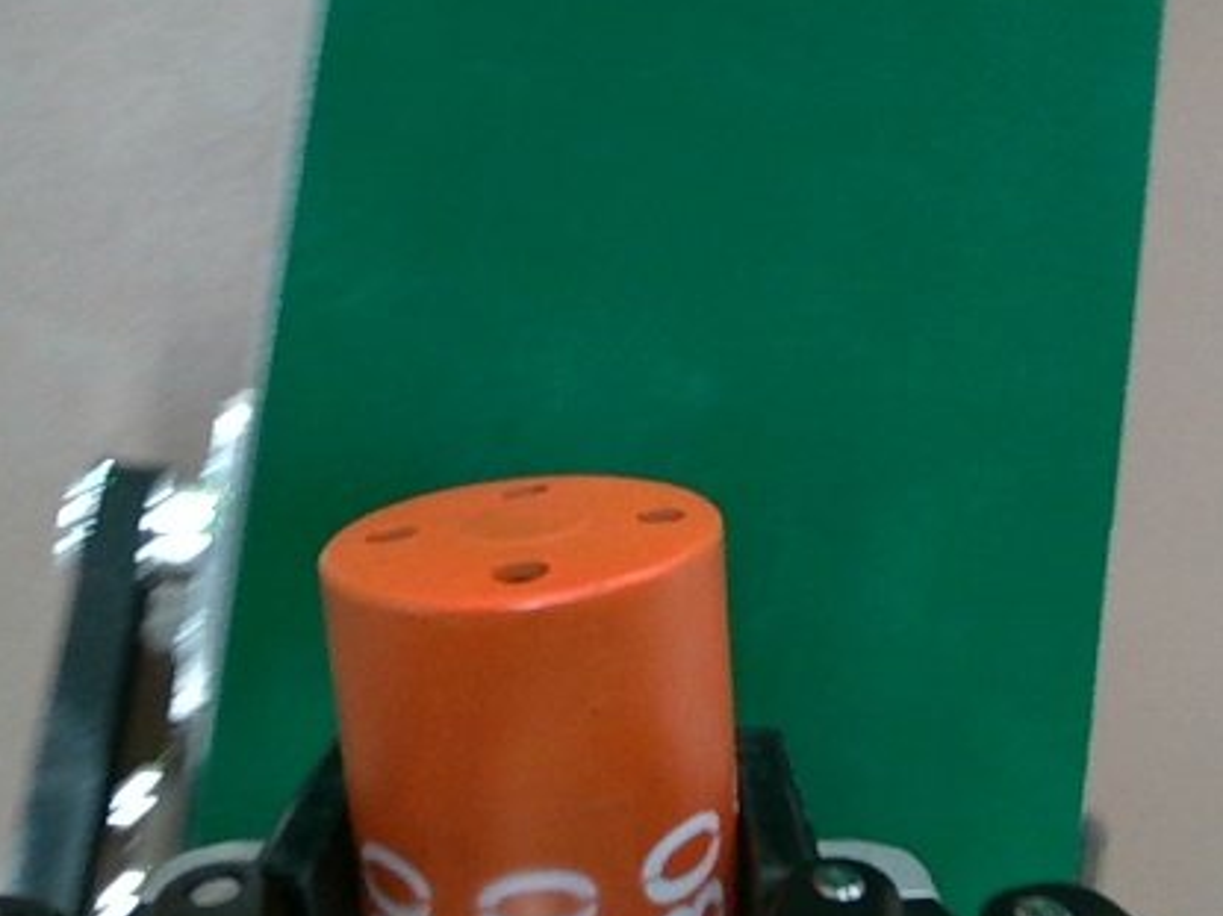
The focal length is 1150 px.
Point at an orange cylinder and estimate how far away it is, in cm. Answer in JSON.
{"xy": [528, 628], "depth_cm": 10.8}
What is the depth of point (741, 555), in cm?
18.5
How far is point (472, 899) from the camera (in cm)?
11.3
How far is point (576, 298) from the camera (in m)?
0.18
